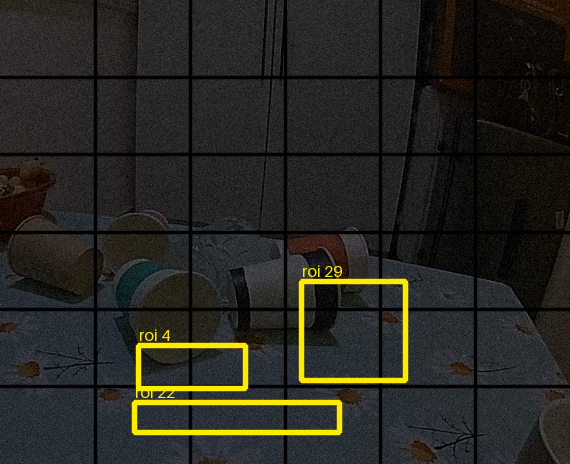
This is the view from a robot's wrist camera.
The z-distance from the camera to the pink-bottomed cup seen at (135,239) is 0.484 metres.
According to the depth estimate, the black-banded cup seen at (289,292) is 0.412 metres from the camera.
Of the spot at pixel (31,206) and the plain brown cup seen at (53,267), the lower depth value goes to the plain brown cup seen at (53,267).
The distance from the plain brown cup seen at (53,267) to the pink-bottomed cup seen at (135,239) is 0.091 metres.
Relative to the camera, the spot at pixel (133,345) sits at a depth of 0.381 metres.
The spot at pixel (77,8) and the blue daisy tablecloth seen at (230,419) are 1.404 metres apart.
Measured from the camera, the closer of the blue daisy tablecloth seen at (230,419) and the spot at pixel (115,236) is the blue daisy tablecloth seen at (230,419).
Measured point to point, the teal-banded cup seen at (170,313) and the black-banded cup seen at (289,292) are 0.109 metres apart.
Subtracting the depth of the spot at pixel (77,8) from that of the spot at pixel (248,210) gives 0.551 metres.
